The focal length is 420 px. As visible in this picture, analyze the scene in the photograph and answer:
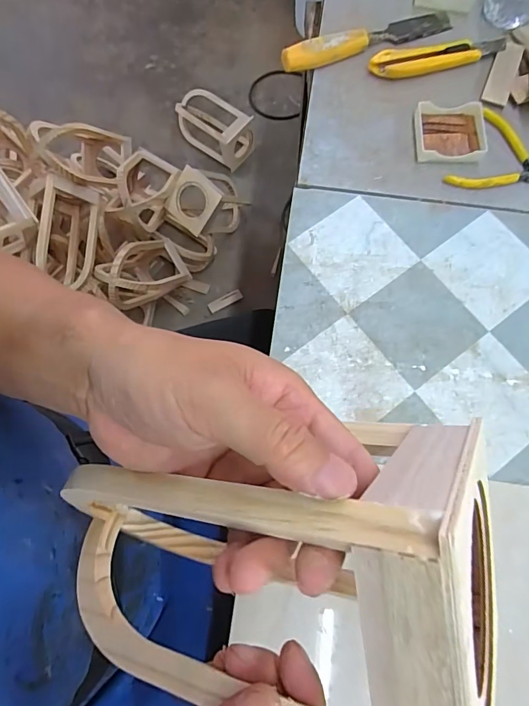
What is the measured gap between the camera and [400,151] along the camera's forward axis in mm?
494

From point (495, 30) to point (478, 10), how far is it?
0.122 feet

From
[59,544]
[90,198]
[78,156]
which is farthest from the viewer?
[78,156]

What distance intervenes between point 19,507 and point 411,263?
422mm

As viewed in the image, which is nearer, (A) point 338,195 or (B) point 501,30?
(A) point 338,195

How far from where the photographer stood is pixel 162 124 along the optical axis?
1.358m

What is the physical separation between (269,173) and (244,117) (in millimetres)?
183

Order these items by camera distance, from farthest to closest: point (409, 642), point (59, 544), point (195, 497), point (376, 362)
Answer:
point (376, 362) → point (59, 544) → point (195, 497) → point (409, 642)

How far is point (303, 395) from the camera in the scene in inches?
7.64

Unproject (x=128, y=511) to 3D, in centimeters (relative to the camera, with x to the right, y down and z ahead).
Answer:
(-10.3, 12.1, 31.9)

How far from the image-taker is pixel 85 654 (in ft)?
1.013

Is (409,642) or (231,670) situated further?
(231,670)

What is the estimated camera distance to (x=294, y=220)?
479 mm

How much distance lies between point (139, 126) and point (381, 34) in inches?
42.22

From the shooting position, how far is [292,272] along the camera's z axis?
0.460m

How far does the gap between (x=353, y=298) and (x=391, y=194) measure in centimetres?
13.8

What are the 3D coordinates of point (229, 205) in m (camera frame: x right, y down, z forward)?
(-0.104, -0.437, 1.246)

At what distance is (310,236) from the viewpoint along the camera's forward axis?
473 millimetres

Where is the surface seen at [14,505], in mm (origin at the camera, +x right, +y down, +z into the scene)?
(-158, 96, 264)

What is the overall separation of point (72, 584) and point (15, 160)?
1052mm

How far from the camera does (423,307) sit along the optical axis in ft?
1.483

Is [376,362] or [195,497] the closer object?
[195,497]

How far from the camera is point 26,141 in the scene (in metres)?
0.849
